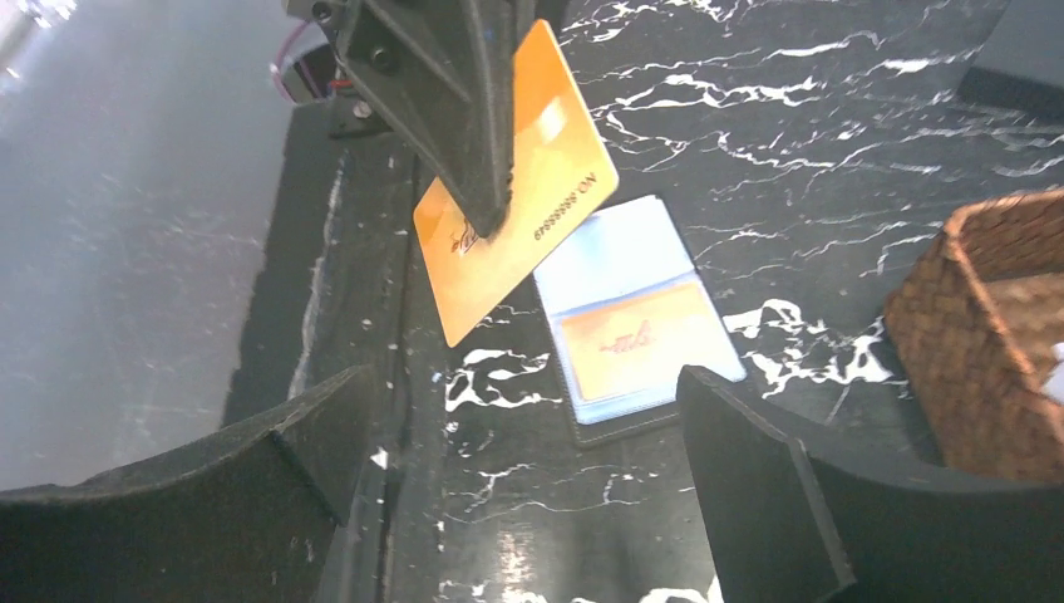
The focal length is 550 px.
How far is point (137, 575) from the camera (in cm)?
6.0
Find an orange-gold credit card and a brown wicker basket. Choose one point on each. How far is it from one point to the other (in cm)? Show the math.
Orange-gold credit card: at (633, 339), depth ≈ 31.9 cm
Brown wicker basket: at (973, 313), depth ≈ 22.8 cm
Difference in the image plane ≈ 13.0 cm
Depth difference = 31.9 - 22.8 = 9.1 cm
Total distance = √(difference in the image plane² + depth difference²) = √(13.0² + 9.1²) = 15.9 cm
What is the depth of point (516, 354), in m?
0.341
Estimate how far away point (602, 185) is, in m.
0.121
